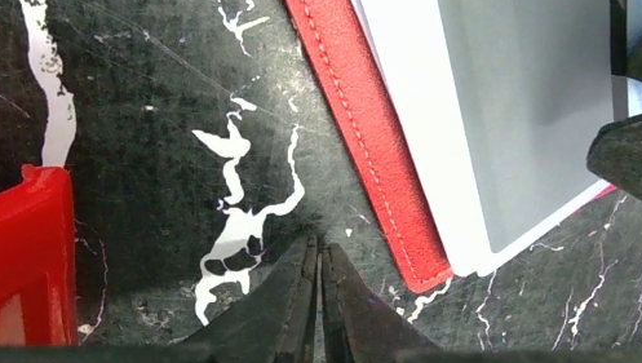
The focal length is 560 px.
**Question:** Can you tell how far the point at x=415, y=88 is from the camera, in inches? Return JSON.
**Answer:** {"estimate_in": 5.0}

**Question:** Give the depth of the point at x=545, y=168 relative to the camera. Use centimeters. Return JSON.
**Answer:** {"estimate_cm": 15.1}

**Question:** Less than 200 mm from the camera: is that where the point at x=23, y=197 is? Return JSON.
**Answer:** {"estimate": true}

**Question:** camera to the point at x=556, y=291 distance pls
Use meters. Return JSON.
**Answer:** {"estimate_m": 0.191}

